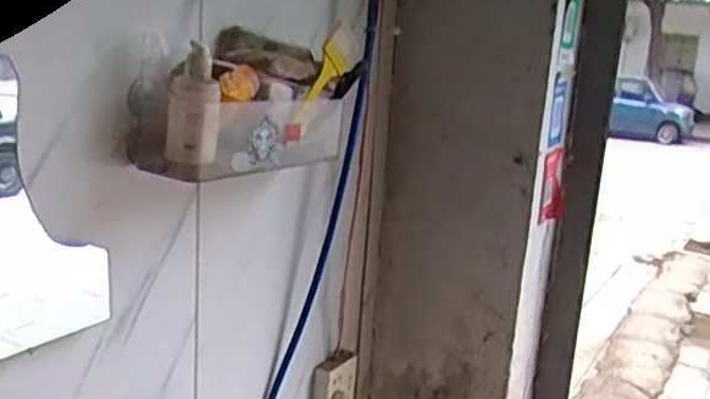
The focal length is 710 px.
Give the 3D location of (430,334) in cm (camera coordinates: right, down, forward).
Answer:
(12.9, 23.2, 122.3)

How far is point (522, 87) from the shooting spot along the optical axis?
105.3 centimetres

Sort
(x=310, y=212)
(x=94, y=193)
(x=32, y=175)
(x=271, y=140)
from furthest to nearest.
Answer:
1. (x=310, y=212)
2. (x=271, y=140)
3. (x=94, y=193)
4. (x=32, y=175)

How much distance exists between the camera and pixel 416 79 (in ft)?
3.62

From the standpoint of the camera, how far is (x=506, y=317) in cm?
116.6

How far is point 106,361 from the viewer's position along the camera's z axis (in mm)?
701

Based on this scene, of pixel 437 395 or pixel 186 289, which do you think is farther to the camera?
pixel 437 395

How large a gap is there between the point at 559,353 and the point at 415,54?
0.70 m

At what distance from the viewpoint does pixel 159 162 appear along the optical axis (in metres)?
0.70

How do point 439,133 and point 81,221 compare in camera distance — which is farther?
point 439,133

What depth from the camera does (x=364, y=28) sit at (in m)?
0.94

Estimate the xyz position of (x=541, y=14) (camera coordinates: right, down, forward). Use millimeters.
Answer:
(261, -260, 1002)

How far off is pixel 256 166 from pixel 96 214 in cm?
16.1

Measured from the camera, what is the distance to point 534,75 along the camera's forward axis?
1047 millimetres

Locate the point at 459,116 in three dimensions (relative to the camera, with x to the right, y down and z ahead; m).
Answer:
(0.160, -0.127, 1.095)

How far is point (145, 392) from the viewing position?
765mm

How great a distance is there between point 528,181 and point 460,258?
16.9 centimetres

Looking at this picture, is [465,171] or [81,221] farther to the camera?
[465,171]

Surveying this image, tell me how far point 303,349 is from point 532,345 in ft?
1.54

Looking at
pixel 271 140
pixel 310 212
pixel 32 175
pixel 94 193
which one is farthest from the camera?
pixel 310 212

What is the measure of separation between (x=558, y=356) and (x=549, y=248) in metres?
0.29

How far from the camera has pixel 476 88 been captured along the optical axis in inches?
42.15

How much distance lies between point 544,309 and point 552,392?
229mm
